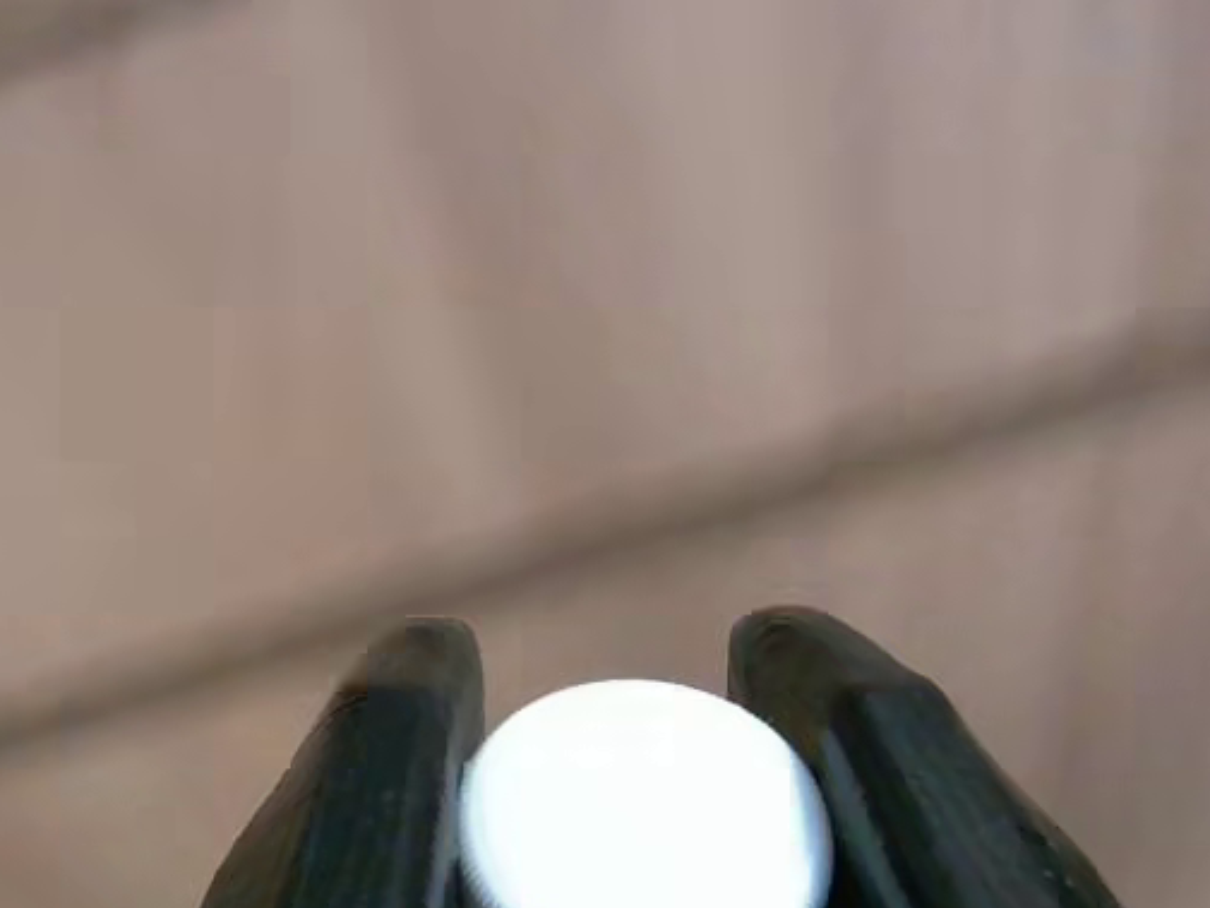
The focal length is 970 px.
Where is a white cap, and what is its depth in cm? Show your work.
Position in the image: (647, 834)
Edges: (464, 885), (827, 885)
Span in pixels = 827 - 464 = 363 px
Physical span ≈ 2.5 cm
Distance = focal length · physical span / span in pixels = 970 · 2.5 / 363 = 6.7 cm
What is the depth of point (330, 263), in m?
0.209
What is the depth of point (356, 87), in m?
0.189
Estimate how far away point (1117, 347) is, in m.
0.255
